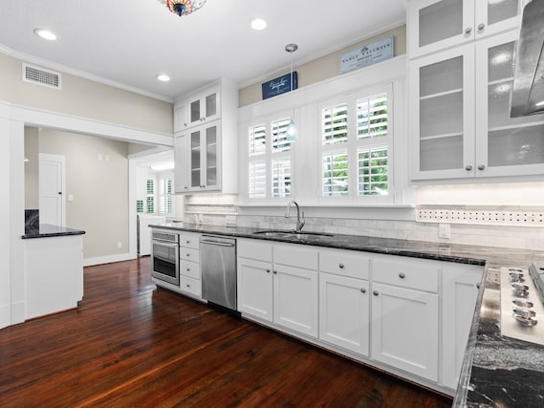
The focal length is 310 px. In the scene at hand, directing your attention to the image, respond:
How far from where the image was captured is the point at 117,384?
2023mm

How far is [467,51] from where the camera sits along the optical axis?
82.0 inches

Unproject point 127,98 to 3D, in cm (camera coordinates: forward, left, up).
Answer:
(401, 193, 140)

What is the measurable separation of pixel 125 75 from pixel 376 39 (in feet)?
9.39

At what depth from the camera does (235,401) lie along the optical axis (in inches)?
74.0

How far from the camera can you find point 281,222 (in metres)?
3.52

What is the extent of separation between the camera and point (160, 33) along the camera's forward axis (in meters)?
2.75

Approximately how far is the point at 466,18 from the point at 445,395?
2452 millimetres

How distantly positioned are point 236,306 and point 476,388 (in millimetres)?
2780

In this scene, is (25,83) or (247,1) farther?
(25,83)

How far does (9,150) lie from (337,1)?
3372 millimetres

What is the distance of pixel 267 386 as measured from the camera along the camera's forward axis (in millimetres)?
2041

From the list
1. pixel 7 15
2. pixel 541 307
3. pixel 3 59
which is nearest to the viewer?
pixel 541 307

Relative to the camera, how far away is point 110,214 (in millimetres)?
5962

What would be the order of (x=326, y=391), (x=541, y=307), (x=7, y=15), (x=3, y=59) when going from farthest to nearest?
(x=3, y=59)
(x=7, y=15)
(x=326, y=391)
(x=541, y=307)

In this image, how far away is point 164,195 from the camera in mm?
7985

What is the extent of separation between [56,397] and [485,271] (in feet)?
8.36

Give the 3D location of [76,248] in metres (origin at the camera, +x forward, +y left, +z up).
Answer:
(3.52, 2.30, -0.53)

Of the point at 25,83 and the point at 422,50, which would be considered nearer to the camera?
the point at 422,50

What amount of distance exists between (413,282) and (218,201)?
2872mm

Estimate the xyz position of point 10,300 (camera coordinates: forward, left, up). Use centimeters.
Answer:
(300, 265, -98)

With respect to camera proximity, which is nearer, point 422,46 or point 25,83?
point 422,46

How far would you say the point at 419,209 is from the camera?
2.57 metres
